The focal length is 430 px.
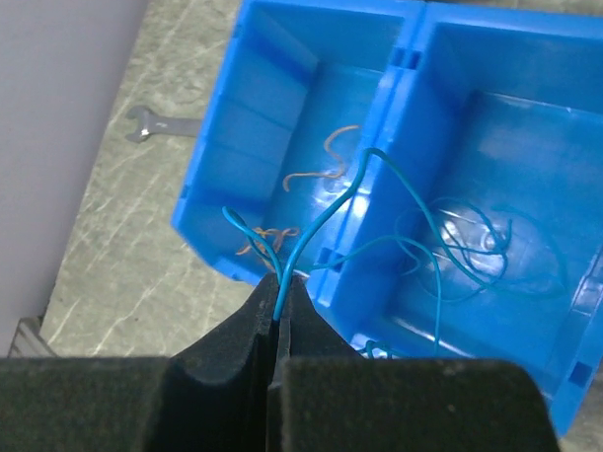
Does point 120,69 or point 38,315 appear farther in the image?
point 38,315

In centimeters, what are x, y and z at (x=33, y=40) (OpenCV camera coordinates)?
(-33.5, -23.0, 52.7)

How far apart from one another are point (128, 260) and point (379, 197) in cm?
39.2

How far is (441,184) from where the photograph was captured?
0.356m

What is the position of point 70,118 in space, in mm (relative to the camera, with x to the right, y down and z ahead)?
(-327, -152, 601)

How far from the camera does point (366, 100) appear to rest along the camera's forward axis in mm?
395

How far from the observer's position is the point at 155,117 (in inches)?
21.26

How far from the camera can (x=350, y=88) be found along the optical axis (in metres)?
0.405

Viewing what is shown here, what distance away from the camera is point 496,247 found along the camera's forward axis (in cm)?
33.1

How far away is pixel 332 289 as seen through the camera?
28.0cm

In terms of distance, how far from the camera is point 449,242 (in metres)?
0.350

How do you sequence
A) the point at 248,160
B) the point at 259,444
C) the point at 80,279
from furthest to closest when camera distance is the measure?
the point at 80,279, the point at 248,160, the point at 259,444

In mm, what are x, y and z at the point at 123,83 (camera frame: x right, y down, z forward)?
(-245, -197, 587)

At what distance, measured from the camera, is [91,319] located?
586mm

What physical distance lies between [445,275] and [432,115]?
0.424ft

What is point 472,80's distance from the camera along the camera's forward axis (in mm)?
328

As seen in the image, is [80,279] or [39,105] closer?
[39,105]

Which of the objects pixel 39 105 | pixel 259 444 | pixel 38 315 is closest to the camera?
pixel 259 444

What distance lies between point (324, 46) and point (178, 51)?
24.3 centimetres

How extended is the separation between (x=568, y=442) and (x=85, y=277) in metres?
0.583

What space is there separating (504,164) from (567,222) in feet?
0.204

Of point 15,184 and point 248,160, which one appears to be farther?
point 15,184

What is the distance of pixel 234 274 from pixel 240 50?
0.193 metres
